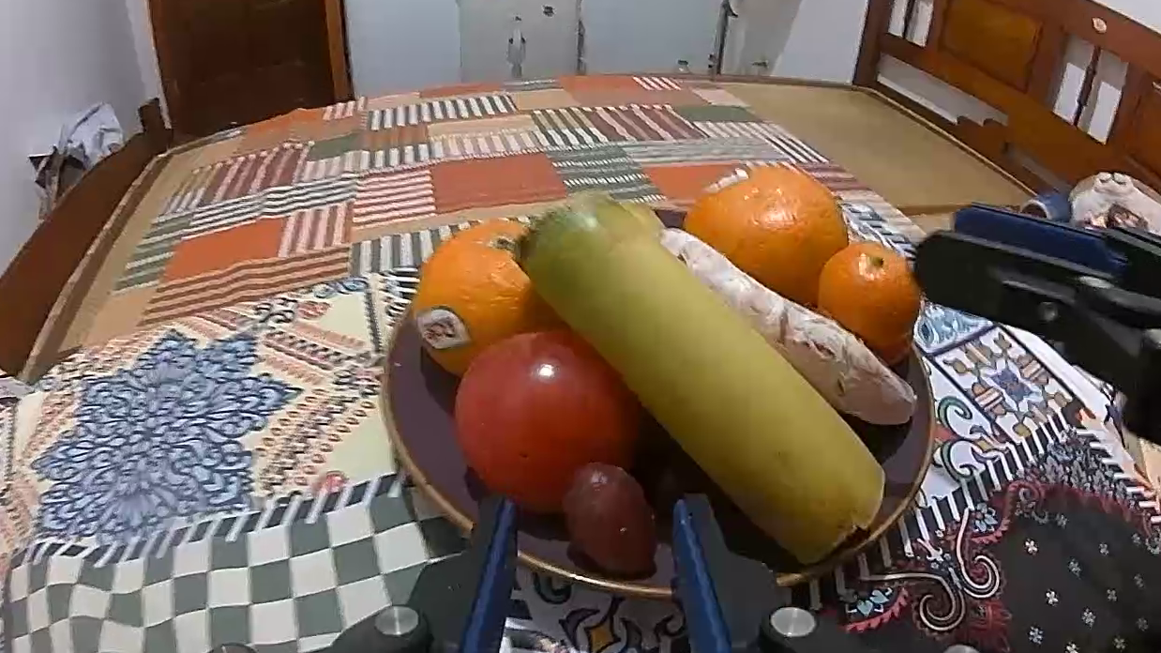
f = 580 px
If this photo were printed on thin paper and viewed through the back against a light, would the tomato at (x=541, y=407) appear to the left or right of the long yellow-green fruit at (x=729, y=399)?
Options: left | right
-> right
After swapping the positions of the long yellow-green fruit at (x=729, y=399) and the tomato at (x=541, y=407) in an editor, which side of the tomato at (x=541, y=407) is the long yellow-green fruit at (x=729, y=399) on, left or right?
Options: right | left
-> left
